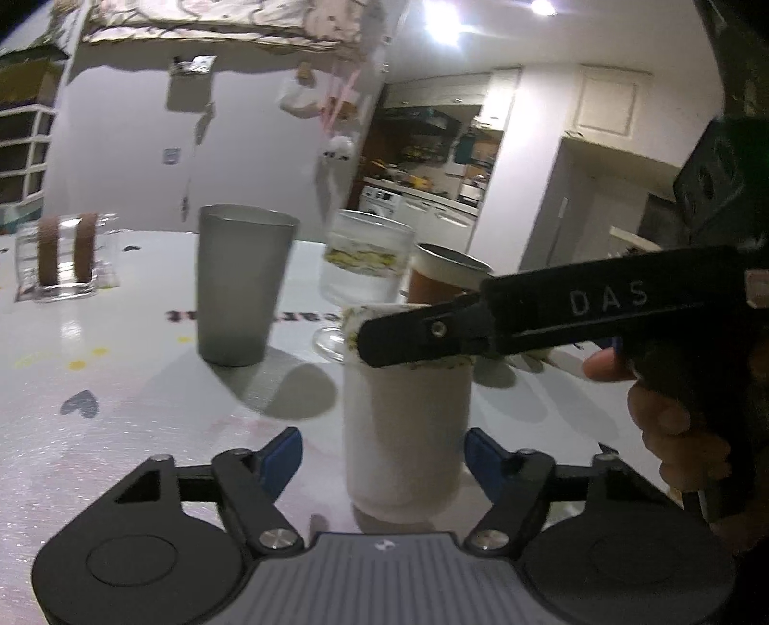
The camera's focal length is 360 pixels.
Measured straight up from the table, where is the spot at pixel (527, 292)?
Its height is 13.8 cm.

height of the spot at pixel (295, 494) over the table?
It's 0.0 cm up.

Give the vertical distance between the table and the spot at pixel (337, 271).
It's 7.6 cm up.

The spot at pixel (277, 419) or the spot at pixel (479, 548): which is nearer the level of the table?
It's the spot at pixel (277, 419).

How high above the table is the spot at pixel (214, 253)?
It's 8.7 cm up.

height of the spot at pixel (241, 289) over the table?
It's 6.4 cm up.

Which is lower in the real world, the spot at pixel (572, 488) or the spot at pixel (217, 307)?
The spot at pixel (217, 307) is lower.

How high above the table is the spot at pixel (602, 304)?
It's 14.3 cm up.

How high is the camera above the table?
It's 15.2 cm up.

